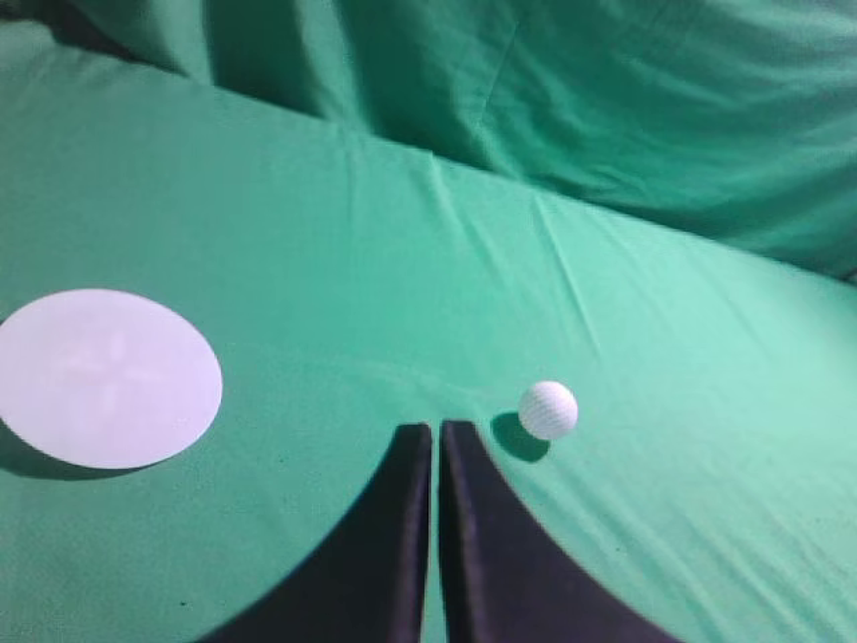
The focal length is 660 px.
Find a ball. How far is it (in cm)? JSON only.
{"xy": [549, 407], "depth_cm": 43.5}
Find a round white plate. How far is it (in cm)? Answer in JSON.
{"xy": [107, 378], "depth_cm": 35.5}
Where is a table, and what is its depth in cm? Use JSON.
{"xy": [335, 267], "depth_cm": 51.6}
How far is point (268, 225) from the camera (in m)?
0.524
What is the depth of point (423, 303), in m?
0.525
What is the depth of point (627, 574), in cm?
40.1
